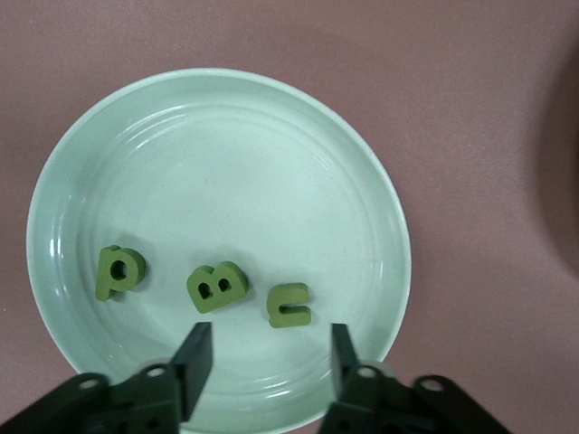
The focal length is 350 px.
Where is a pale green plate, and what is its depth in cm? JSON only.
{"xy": [271, 136], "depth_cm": 18.3}
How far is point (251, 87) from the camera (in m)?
0.16
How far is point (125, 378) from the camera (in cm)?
20.2
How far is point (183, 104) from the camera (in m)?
0.18
